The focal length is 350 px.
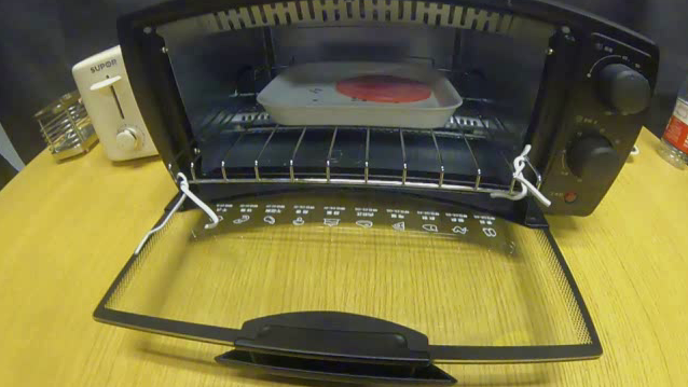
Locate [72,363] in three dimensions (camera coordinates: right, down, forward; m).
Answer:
(-0.171, 0.108, 0.139)

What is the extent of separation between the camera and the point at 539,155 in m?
0.191

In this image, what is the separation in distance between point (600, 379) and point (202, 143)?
1.023ft

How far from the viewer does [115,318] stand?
141 millimetres

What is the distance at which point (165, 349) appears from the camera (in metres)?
0.155

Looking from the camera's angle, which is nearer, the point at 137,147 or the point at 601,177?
the point at 601,177

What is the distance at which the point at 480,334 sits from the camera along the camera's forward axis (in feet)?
0.520

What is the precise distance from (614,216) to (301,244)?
0.927 ft

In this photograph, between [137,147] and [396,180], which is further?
[137,147]

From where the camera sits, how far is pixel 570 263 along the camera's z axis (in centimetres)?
20.4

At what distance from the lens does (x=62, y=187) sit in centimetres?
33.6

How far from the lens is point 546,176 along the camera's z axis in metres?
0.194

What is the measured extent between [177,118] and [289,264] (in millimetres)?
134

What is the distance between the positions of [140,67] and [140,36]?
2.5 centimetres

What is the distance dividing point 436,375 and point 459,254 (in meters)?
0.104

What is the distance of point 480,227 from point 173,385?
225 millimetres

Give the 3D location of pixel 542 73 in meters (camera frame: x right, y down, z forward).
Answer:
(0.112, -0.087, 0.165)

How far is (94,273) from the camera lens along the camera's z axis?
0.677ft

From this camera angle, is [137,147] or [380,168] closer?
[380,168]

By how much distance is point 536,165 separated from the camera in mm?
197

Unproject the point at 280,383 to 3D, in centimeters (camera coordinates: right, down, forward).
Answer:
(-3.1, 10.3, 14.1)
